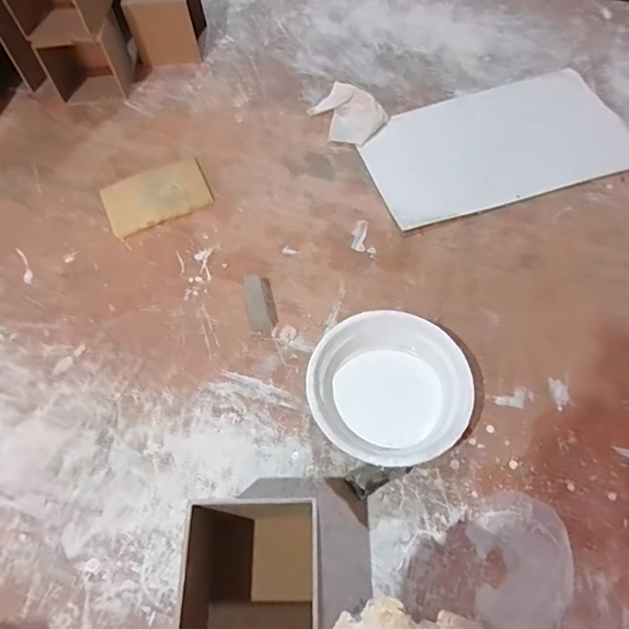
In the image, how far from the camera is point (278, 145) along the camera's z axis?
79.0 cm

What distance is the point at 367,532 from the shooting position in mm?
502

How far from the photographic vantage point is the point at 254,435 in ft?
1.832

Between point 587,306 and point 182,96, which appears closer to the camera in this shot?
point 587,306

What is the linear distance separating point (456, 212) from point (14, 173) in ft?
2.286

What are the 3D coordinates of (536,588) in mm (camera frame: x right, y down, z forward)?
(214, 265, 475)

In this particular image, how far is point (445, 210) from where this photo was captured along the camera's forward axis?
0.706m

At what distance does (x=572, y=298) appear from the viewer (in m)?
0.627

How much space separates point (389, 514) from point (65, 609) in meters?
0.330

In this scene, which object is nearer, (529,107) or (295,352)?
(295,352)

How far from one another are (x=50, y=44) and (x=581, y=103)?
86.6 cm

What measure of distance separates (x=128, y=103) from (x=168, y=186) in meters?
0.235

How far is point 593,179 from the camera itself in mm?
730

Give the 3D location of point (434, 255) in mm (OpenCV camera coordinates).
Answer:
(164, -81, 673)

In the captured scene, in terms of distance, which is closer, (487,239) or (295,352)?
(295,352)

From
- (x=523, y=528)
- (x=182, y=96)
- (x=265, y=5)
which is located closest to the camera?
(x=523, y=528)

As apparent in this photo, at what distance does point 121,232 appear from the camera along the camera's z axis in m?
0.701

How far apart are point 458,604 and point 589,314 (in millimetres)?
375

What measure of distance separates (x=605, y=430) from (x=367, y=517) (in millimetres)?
283

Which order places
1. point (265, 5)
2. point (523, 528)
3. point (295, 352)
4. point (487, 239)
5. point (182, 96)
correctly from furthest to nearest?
point (265, 5) > point (182, 96) > point (487, 239) > point (295, 352) > point (523, 528)

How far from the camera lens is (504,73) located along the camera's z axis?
2.753 feet

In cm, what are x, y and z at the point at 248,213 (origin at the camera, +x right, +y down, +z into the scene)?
(-9.7, -14.7, 71.9)

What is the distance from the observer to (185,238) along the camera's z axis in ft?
2.291
